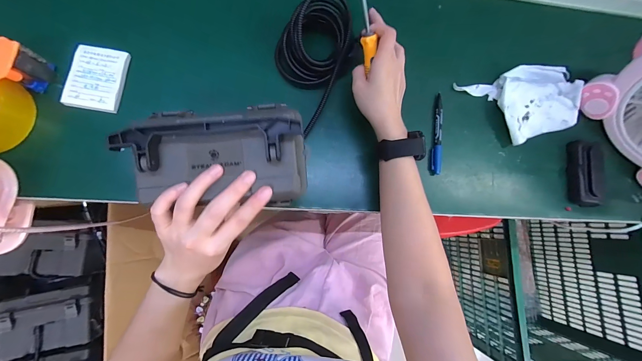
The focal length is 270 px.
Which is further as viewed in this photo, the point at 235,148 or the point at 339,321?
the point at 339,321

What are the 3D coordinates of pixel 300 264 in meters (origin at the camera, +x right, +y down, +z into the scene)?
(-0.040, 0.159, 0.514)

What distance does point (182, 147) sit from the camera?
0.27 m

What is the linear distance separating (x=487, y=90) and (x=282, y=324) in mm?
497

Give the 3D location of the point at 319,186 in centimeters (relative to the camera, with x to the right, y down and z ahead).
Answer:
(-0.2, 0.9, 40.1)

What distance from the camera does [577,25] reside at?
0.48 meters

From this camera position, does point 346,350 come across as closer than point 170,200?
No

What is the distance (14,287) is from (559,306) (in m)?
1.56

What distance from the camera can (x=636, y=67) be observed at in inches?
15.60

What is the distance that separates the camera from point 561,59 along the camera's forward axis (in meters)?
0.48

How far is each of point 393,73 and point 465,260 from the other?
834mm

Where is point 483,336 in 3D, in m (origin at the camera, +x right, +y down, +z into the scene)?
(0.512, 0.491, 0.853)

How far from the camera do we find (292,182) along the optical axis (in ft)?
0.91

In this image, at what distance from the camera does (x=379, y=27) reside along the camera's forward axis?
1.182 ft

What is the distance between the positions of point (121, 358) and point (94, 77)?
357 millimetres

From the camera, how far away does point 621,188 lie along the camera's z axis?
441 millimetres

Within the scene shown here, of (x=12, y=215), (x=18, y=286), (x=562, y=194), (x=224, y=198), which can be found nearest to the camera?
(x=224, y=198)

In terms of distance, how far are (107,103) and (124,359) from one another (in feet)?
1.05

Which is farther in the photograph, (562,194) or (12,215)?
(562,194)

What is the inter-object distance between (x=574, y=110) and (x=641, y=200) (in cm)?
19.2

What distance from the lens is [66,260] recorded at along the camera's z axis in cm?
54.2

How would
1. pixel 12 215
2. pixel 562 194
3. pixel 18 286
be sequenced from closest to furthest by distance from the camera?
pixel 12 215, pixel 562 194, pixel 18 286

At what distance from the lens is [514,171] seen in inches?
17.43
